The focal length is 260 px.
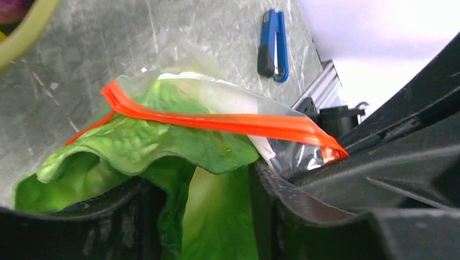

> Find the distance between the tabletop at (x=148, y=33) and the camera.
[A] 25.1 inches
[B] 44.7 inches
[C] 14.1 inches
C
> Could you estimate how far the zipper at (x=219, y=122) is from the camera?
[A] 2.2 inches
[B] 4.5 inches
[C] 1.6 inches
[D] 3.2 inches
B
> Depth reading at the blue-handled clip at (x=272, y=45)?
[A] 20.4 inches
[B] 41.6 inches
A
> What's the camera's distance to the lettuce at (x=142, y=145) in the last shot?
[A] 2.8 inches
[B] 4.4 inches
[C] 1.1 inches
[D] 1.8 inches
B
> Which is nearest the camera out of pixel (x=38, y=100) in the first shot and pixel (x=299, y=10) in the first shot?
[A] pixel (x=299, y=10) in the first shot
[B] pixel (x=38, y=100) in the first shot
B
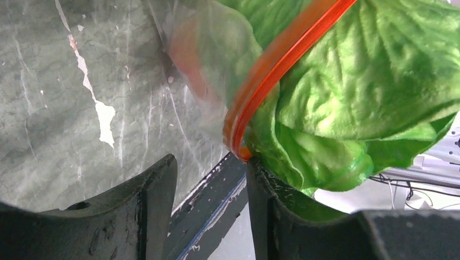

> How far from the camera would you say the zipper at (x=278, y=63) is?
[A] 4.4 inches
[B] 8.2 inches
A
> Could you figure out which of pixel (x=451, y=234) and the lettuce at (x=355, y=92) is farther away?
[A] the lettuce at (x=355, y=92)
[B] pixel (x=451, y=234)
A
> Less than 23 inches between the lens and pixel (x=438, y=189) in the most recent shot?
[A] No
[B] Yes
A
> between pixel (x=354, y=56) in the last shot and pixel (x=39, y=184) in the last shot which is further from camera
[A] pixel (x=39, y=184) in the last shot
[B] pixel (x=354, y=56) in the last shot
A
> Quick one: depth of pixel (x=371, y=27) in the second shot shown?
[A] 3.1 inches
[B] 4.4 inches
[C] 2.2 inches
B
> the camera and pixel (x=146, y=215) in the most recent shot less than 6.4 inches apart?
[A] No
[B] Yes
B
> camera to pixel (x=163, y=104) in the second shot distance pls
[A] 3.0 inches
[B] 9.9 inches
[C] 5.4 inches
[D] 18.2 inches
B
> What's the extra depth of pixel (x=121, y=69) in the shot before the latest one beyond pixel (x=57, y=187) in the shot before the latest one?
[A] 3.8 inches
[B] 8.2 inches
B
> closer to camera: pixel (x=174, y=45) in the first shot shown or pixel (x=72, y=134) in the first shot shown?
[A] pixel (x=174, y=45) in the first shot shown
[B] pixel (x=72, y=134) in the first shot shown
B
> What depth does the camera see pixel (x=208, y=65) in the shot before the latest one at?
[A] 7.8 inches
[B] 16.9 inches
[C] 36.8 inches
B
